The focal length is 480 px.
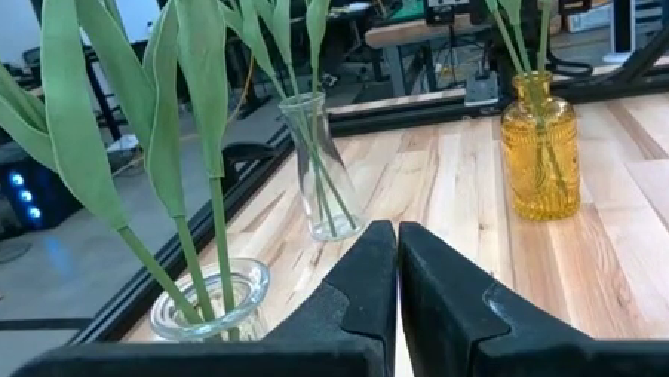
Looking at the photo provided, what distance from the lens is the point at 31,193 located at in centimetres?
323.5

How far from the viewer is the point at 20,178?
3187mm

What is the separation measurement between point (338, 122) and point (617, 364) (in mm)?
804

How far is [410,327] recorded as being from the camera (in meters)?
0.091

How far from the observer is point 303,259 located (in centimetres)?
47.6

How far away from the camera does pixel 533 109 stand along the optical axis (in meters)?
0.405

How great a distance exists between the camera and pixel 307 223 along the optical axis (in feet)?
1.789

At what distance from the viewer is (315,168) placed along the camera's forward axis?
18.84 inches

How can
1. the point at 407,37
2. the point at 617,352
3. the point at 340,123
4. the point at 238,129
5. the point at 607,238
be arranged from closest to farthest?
the point at 617,352 < the point at 607,238 < the point at 340,123 < the point at 407,37 < the point at 238,129

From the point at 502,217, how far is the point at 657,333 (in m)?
0.179

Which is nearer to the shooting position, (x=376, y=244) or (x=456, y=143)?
(x=376, y=244)

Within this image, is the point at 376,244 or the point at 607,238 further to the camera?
the point at 607,238

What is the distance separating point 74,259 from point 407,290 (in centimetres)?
307.9

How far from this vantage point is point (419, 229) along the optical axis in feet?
0.329

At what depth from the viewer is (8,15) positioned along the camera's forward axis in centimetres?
367.8

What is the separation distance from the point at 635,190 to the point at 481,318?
461 millimetres

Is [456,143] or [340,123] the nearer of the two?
[456,143]

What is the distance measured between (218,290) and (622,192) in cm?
40.0

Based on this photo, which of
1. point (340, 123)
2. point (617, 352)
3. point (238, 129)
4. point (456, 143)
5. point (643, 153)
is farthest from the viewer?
point (238, 129)

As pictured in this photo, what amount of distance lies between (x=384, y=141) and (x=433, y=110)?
0.102 metres

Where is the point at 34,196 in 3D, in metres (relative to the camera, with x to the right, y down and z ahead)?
(-1.993, 0.051, 3.247)

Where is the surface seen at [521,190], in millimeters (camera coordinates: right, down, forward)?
(170, 2, 430)

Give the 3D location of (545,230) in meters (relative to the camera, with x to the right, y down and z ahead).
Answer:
(0.185, 0.037, 0.418)
